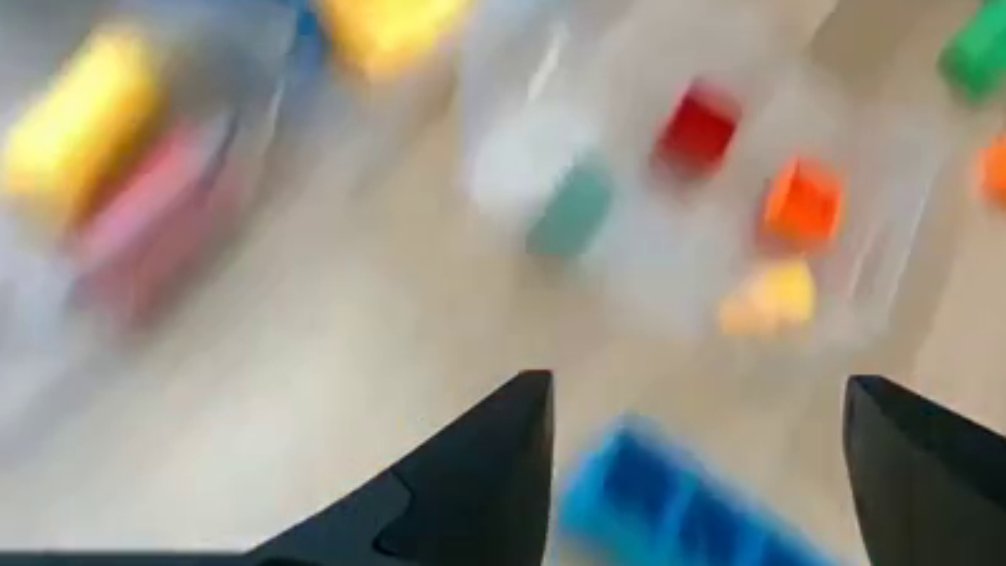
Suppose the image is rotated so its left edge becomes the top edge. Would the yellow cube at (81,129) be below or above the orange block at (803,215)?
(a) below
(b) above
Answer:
b
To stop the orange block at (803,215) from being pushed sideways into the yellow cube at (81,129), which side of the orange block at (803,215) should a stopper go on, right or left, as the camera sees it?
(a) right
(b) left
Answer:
b
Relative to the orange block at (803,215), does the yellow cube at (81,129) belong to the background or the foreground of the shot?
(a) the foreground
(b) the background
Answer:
a
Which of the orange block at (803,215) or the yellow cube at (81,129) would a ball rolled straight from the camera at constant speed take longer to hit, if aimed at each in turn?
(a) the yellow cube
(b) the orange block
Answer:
b
